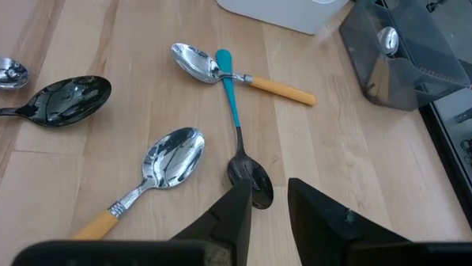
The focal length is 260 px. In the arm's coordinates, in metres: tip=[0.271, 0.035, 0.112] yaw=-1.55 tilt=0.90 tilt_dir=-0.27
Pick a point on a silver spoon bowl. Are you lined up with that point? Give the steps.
Silver spoon bowl: pixel (8, 71)
Where the gripper would land if lowered vertically: (204, 234)
Error right in the image ≈ -0.170 m
Error up in the image ≈ 0.109 m
Image right, in the arm's axes = (cos(yaw), sin(yaw)) = (cos(-1.55), sin(-1.55)) = (0.021, -1.000)
Image up, in the arm's axes = (-sin(yaw), cos(yaw)) = (1.000, 0.021)
Move = error right × image right + error up × image up = -0.170 × (0.021, -1.000) + 0.109 × (1.000, 0.021) = (0.105, 0.172) m
Goal = tip + move = (0.271, 0.035) + (0.105, 0.172) = (0.376, 0.207) m
Length of the move = √(0.105² + 0.172²) = 0.202 m
Lined up (within 0.02 m)? 0.202 ≥ 0.02, so no
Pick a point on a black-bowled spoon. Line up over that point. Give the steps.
Black-bowled spoon: pixel (66, 102)
Where the gripper would land if lowered vertically: (204, 234)
Error right in the image ≈ -0.122 m
Error up in the image ≈ 0.088 m
Image right, in the arm's axes = (cos(yaw), sin(yaw)) = (cos(-1.55), sin(-1.55)) = (0.021, -1.000)
Image up, in the arm's axes = (-sin(yaw), cos(yaw)) = (1.000, 0.021)
Move = error right × image right + error up × image up = -0.122 × (0.021, -1.000) + 0.088 × (1.000, 0.021) = (0.085, 0.124) m
Goal = tip + move = (0.271, 0.035) + (0.085, 0.124) = (0.356, 0.159) m
Length of the move = √(0.085² + 0.124²) = 0.150 m
Lined up before moving (within 0.02 m)? 0.150 ≥ 0.02, so no
